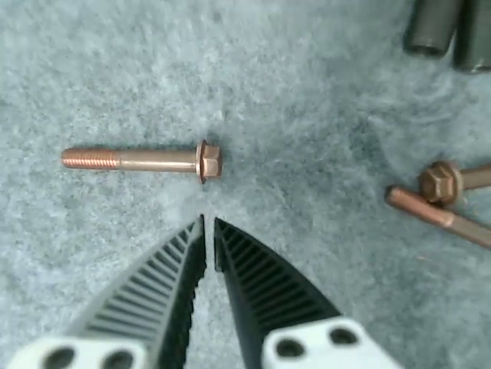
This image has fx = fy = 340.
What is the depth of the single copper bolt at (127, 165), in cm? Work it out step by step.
Actual size ≈ 6.8 cm
Edge pixels: (76, 168), (221, 160)
Apparent size = √((221 - 76)² + (168 - 160)²) = 145 px
Distance = focal length · actual size / apparent size = 340 · 6.8 / 145 = 15.9 cm
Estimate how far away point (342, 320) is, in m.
0.079
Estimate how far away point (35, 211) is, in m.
0.166
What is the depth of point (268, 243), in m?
0.167
